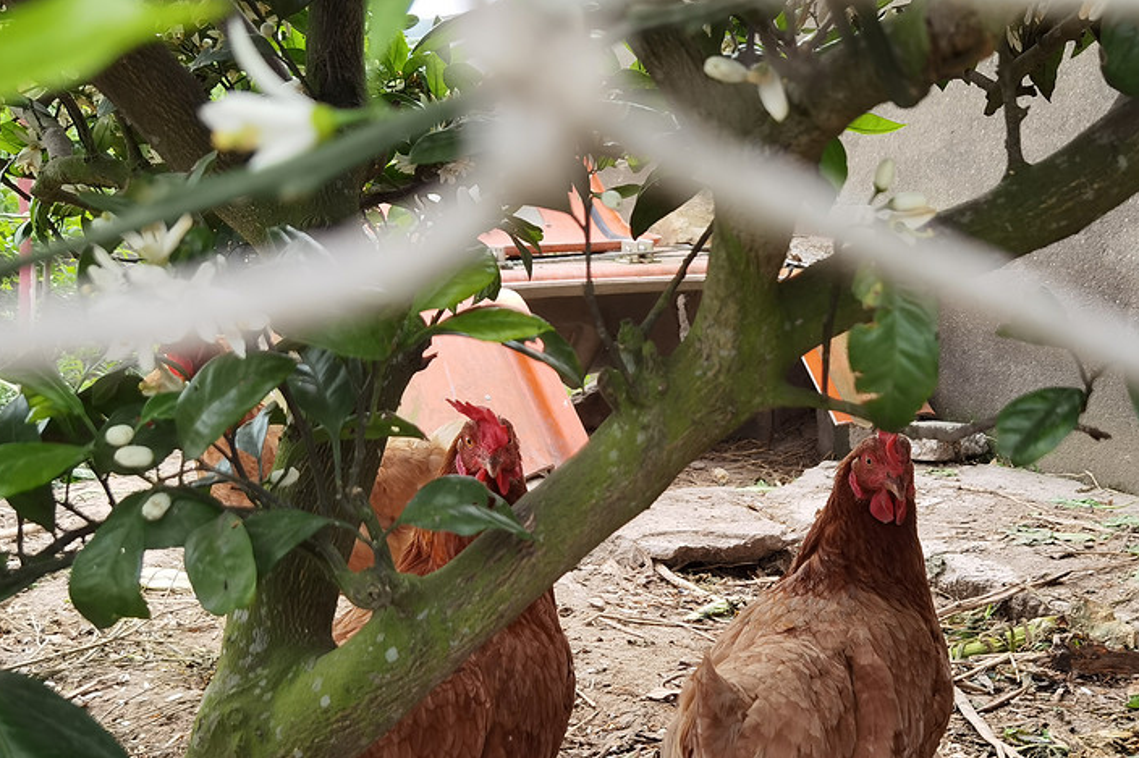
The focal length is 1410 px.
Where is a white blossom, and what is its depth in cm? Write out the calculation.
Location: (266, 112)
Edge pixels: (227, 29), (301, 154)
Size in pixels = √((301 − 227)² + (154 − 29)²) = 145 px
Actual size ≈ 3.6 cm
Depth = focal length × actual size ÷ size in pixels = 1410 × 3.6 ÷ 145 = 35.0 cm
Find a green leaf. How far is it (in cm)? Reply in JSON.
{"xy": [57, 41], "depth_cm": 29.6}
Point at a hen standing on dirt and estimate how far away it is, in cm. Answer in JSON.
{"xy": [458, 726], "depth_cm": 98.9}
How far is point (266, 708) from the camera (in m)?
0.698
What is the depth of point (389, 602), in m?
0.648
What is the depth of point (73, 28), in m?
0.296
